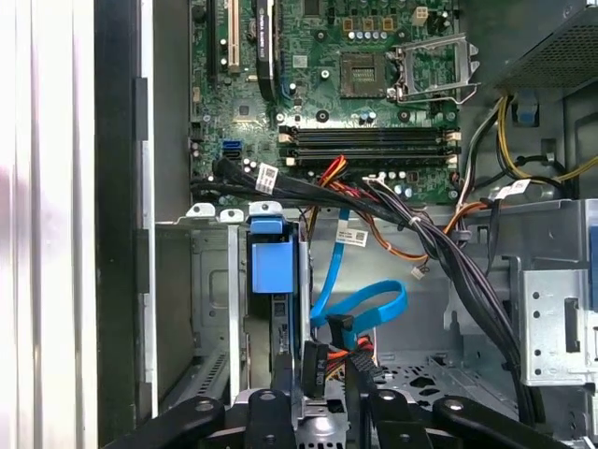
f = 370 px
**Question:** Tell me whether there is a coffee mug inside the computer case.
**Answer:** No, there is no coffee mug inside the computer case.

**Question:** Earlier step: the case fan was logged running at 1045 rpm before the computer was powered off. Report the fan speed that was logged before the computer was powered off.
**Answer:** The logged fan speed was 1045 rpm.

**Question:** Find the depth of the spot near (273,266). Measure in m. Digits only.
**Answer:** 0.198

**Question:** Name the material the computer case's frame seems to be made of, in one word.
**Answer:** Metal

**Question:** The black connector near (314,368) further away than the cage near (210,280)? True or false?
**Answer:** False

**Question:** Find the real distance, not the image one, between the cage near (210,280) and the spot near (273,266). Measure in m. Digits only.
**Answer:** 0.172

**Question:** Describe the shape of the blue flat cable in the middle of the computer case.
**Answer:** A curved, looping ribbon

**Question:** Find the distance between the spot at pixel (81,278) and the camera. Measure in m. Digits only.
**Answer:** 0.357

